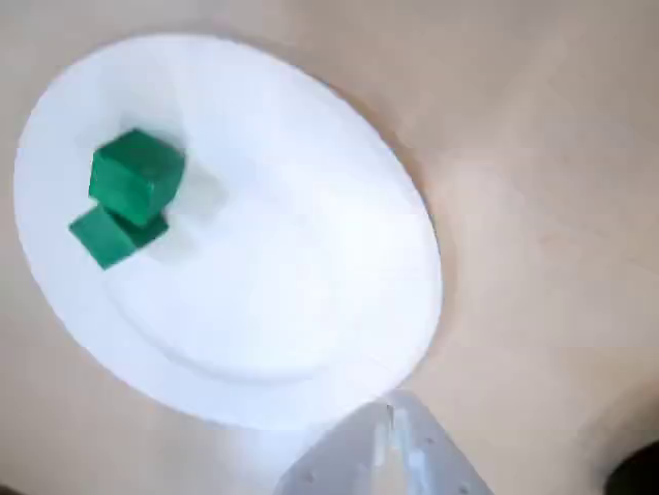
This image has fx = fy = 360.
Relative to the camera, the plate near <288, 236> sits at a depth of 15 cm.
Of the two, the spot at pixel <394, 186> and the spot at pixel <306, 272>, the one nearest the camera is the spot at pixel <394, 186>.
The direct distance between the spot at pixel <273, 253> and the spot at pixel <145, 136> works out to 7 cm.
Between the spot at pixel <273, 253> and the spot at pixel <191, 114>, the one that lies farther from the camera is the spot at pixel <273, 253>.
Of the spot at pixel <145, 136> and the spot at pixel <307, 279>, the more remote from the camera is the spot at pixel <307, 279>.
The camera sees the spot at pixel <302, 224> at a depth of 15 cm.
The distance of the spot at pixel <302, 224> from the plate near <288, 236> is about 1 cm.
